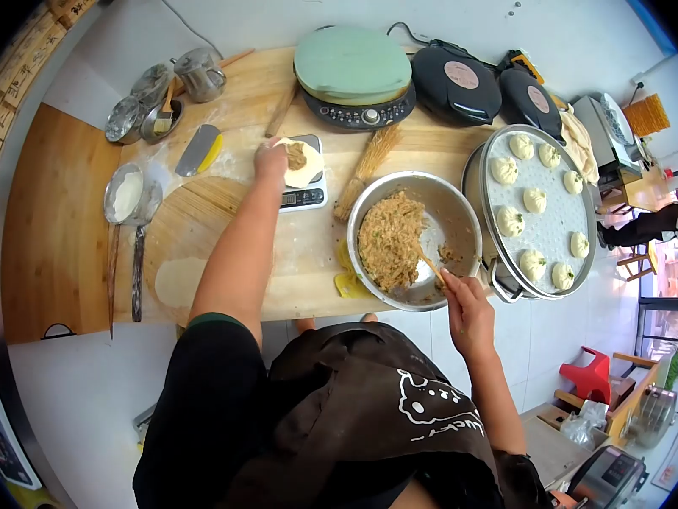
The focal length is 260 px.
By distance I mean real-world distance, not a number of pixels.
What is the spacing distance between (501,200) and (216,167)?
68.2 cm

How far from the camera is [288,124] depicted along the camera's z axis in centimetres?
58.3

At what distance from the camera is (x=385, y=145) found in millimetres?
570

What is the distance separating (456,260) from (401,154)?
0.280 meters

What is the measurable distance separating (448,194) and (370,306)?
290 mm

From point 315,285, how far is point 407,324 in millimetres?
1020

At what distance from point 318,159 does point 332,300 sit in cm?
30.7

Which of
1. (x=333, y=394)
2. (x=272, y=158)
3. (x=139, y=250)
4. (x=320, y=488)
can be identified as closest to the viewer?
(x=320, y=488)

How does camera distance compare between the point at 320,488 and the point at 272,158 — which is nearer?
the point at 320,488

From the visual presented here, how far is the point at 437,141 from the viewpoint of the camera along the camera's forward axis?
59.5 centimetres

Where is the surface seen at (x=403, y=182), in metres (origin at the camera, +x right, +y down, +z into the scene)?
(0.134, -0.150, 0.518)

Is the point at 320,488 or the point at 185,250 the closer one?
the point at 320,488

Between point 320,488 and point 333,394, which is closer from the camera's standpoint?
point 320,488

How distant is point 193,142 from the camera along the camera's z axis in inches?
23.09

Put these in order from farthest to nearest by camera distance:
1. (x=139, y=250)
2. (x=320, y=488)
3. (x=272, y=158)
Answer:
(x=139, y=250)
(x=272, y=158)
(x=320, y=488)

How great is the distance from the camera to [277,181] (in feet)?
1.348

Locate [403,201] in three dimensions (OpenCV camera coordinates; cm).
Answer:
(14.1, -11.8, 55.5)

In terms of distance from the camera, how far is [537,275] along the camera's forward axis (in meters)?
0.441

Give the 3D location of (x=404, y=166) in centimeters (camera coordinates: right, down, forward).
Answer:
(15.4, -20.9, 58.3)

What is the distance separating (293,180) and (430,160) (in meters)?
0.338

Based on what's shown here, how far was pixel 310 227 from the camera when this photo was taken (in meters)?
0.561

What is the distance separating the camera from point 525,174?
506mm

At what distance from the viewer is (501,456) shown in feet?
0.690
